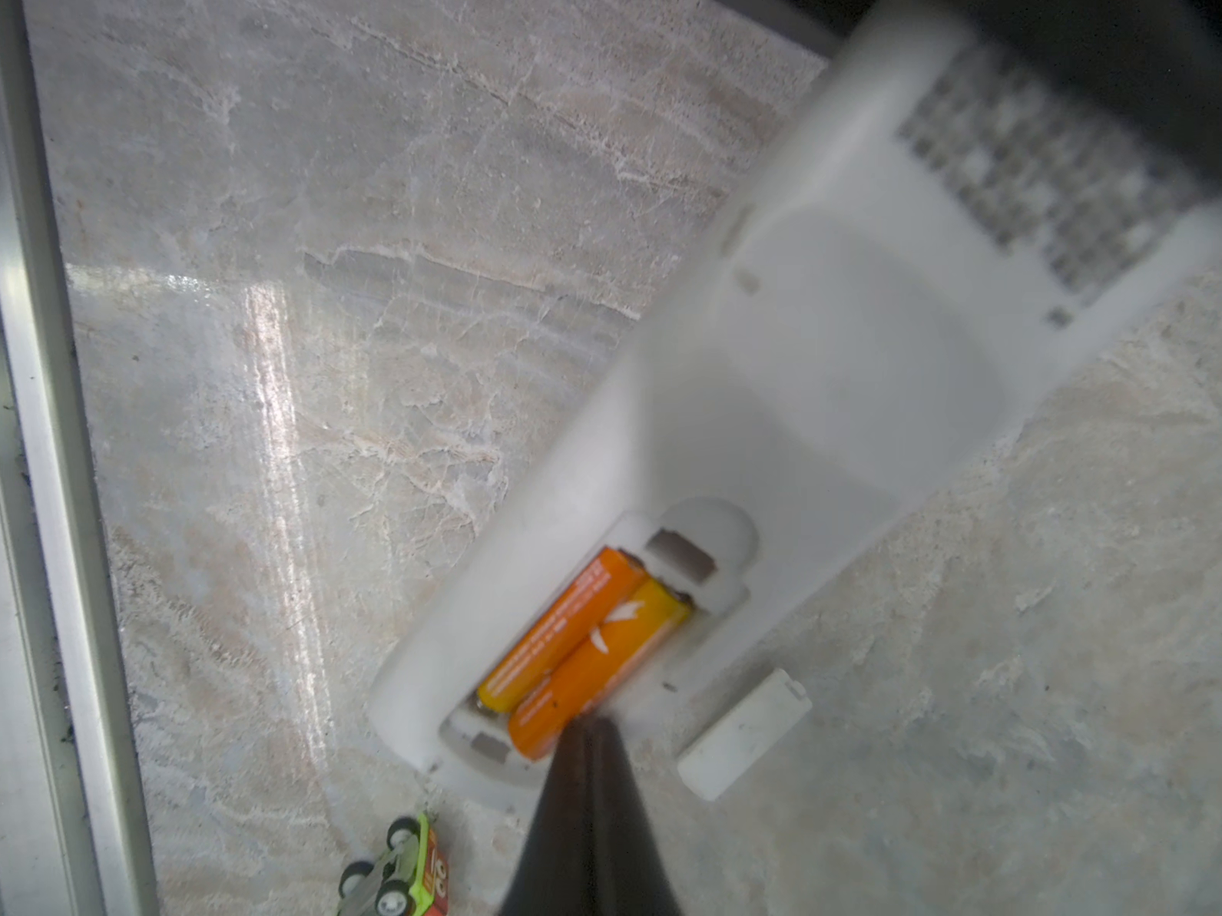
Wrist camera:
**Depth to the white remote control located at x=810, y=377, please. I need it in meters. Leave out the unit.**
0.066

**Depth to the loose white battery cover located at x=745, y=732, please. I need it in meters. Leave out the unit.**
0.216

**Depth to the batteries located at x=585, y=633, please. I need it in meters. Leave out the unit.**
0.085

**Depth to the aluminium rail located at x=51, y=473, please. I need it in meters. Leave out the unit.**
0.170

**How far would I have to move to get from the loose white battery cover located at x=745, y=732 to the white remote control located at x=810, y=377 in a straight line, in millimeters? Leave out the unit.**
195

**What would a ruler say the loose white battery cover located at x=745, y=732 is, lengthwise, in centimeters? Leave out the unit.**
6.2

